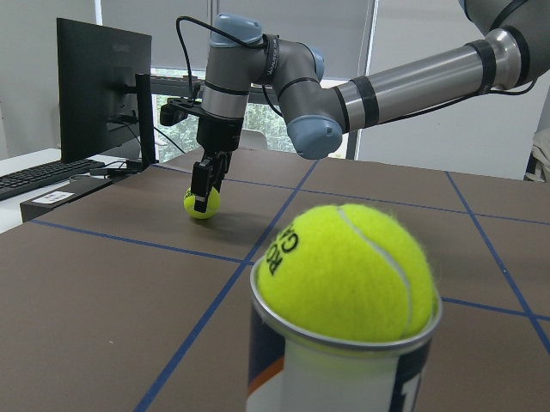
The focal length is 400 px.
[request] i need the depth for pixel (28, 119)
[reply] 211 cm
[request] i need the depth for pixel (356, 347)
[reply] 13 cm
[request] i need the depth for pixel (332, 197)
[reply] 94 cm
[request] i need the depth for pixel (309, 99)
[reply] 60 cm
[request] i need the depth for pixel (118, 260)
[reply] 59 cm
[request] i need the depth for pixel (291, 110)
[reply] 61 cm
